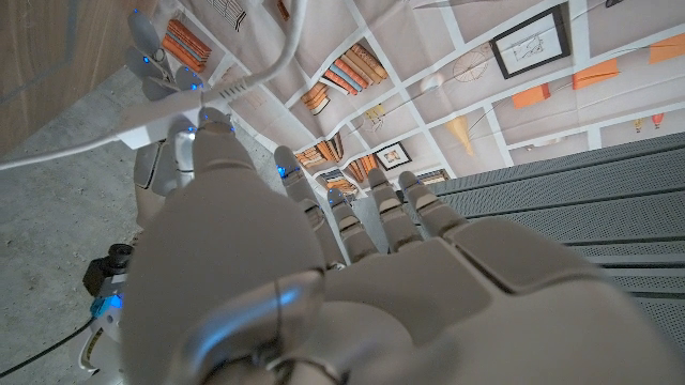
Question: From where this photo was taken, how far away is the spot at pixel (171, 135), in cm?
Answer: 14.7

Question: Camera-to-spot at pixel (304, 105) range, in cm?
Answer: 74.4

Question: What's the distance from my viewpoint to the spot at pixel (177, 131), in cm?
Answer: 14.6

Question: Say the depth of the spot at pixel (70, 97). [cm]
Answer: 55.8

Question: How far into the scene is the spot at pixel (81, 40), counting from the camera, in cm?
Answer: 44.0

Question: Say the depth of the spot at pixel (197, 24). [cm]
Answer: 62.4

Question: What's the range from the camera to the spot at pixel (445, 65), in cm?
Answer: 53.3

